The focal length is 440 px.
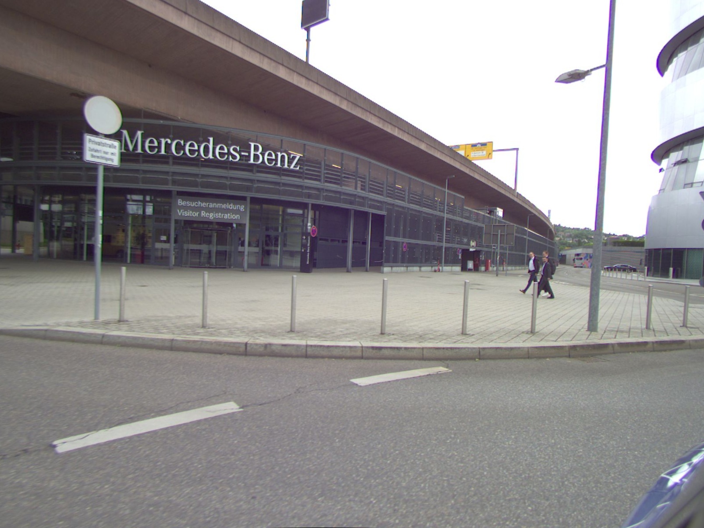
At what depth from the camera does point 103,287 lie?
12.9 metres

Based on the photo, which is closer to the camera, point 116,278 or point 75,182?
point 116,278

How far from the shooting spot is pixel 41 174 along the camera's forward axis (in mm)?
20867

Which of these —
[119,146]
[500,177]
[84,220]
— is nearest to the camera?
[119,146]

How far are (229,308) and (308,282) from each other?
8.78 m

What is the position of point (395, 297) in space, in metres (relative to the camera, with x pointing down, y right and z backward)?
(0.99, 1.32, -13.62)

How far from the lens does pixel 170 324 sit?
7.17 m

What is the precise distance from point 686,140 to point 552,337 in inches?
2880

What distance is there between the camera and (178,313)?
27.7 feet

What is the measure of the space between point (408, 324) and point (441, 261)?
3201 cm

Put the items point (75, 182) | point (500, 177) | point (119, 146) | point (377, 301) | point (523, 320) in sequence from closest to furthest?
point (119, 146)
point (523, 320)
point (377, 301)
point (75, 182)
point (500, 177)

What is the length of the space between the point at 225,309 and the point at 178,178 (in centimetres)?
1449

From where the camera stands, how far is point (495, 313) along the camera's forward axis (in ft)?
35.3

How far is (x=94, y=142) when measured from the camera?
7147mm

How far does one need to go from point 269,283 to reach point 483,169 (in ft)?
136

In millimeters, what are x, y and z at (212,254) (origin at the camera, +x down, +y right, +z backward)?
(-683, -10725, -32851)

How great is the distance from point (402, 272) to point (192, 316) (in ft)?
79.8

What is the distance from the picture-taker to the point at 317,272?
25548 millimetres

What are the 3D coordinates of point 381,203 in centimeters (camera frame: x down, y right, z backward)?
(-406, 204, -3039)

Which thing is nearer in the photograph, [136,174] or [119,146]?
[119,146]

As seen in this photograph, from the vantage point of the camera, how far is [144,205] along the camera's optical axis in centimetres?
2677

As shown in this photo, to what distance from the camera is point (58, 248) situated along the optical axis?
26880mm
